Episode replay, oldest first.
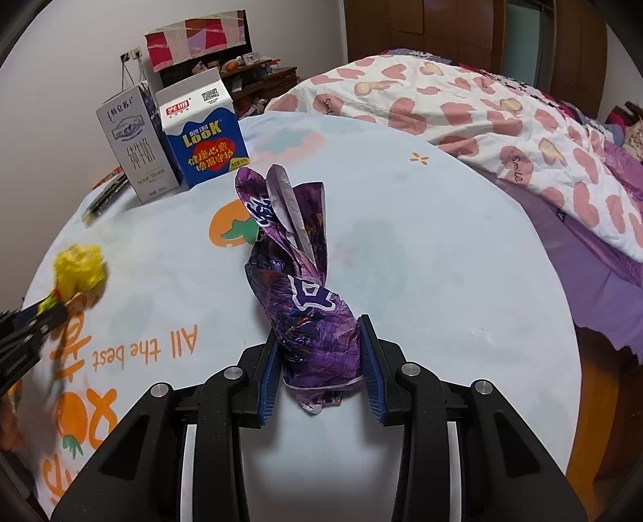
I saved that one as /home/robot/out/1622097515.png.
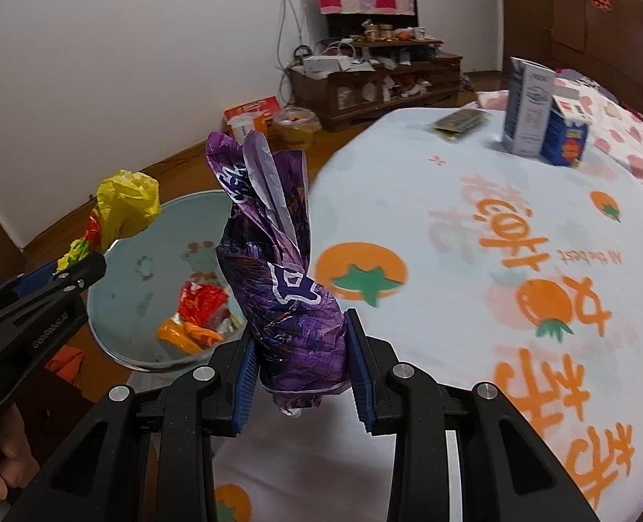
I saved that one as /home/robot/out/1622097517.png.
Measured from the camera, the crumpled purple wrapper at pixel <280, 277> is 0.106 m away.
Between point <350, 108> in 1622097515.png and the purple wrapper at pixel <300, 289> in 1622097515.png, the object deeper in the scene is point <350, 108> in 1622097515.png.
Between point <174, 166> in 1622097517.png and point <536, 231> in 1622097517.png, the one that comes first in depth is point <536, 231> in 1622097517.png.
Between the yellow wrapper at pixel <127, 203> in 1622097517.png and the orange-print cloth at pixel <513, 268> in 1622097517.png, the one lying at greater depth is the orange-print cloth.
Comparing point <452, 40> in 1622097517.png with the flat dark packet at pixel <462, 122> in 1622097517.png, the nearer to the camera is the flat dark packet at pixel <462, 122> in 1622097517.png.
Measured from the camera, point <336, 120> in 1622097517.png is 1.634 m away.
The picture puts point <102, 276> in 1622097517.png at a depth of 0.154 m.
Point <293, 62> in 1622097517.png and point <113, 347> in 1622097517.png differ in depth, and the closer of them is point <113, 347> in 1622097517.png.
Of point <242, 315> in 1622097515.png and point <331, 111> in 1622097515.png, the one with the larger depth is point <331, 111> in 1622097515.png.
